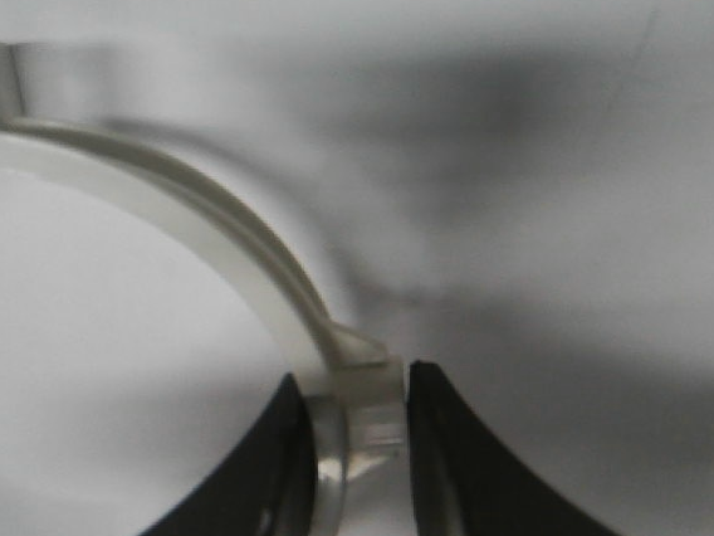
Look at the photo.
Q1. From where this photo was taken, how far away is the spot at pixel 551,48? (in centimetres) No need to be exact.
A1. 14 cm

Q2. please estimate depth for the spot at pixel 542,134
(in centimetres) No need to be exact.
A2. 14 cm

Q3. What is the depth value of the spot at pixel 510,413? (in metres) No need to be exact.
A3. 0.15 m

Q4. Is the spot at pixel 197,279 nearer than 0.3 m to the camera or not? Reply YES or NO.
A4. YES

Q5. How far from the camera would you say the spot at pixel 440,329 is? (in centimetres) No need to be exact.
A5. 15 cm

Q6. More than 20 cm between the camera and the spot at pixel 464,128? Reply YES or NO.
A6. NO

